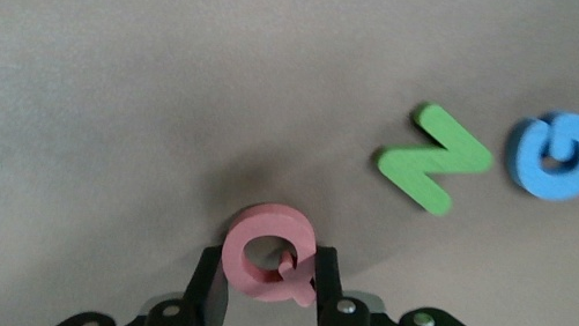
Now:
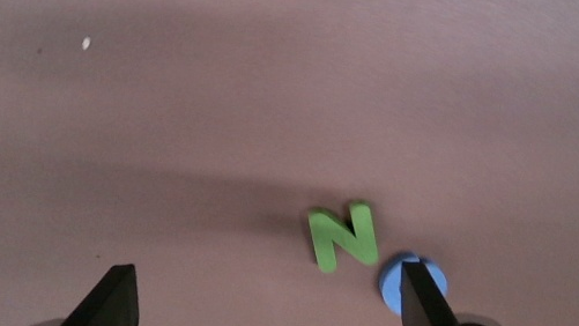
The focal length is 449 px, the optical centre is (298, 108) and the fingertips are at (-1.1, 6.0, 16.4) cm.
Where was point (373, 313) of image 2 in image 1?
[531, 217]
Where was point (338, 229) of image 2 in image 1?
[420, 155]
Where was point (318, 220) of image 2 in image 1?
[389, 162]
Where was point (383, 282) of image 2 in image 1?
[518, 176]
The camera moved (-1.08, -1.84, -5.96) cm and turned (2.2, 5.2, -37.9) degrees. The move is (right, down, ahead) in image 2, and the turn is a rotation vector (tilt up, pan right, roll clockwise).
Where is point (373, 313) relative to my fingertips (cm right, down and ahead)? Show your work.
In image 1: (531, 217)
Lens distortion: small
Without the rotation = (531, 217) rotated by (-2.2, -5.2, 37.9) degrees = (370, 336)
Disparity in y = 336 − 313 = 23 px
Pixels from centre = 336 − 108 = 228 px
Depth = (focal length × move down − pixels from centre × move ahead) / disparity = (449 × (-1.84) − 228 × (-5.96)) / 23 = (-826.16 − (-1358.88)) / 23 = 532.72 / 23 = 23.2 cm
Right of the camera = (x − centre x) × depth / focal length = (373 − 298) × 23.2 / 449 = 3.9 cm
Down from the camera = (y − centre y) × depth / focal length = (313 − 108) × 23.2 / 449 = 10.6 cm
From the fingertips = (right, down, depth) − fingertips = (3.9, 10.6, 23.2) − (-1.1, 6.0, 16.4) = (5.0, 4.6, 6.8) cm
Between the fingers? no
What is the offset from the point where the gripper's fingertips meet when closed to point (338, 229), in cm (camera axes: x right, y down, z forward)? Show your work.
In image 1: (420, 155)
Lens distortion: small
Without the rotation = (420, 155) rotated by (-2.2, -5.2, 37.9) degrees = (322, 222)
Disparity in x = 322 − 338 = -16 px
Pixels from centre = 322 − 298 = 24 px
Depth = (focal length × move right − pixels from centre × move ahead) / disparity = (449 × (-1.08) − 24 × (-5.96)) / (-16) = (-484.92 − (-143.04)) / (-16) = -341.88 / (-16) = 21.4 cm
Right of the camera = (x − centre x) × depth / focal length = (338 − 298) × 21.4 / 449 = 1.9 cm
Down from the camera = (y − centre y) × depth / focal length = (229 − 108) × 21.4 / 449 = 5.8 cm
From the fingertips = (right, down, depth) − fingertips = (1.9, 5.8, 21.4) − (-1.1, 6.0, 16.4) = (3.0, -0.2, 5.0) cm
Between the fingers? no
